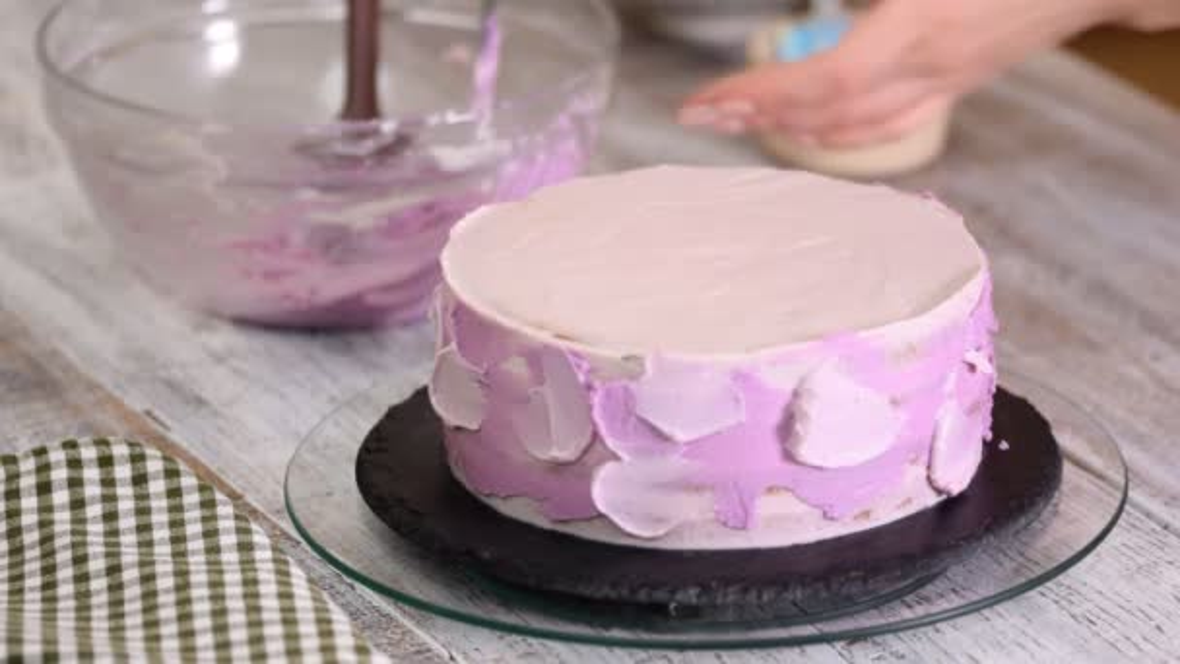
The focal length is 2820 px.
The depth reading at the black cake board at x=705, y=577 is 975 millimeters.
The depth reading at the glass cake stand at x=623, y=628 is 987 millimeters.
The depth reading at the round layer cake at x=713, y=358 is 961 millimeters.
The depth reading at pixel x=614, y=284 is 1014 millimeters.
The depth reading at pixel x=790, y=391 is 970 millimeters.
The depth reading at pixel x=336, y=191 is 1252 millimeters.
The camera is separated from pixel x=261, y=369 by 1267 millimeters.
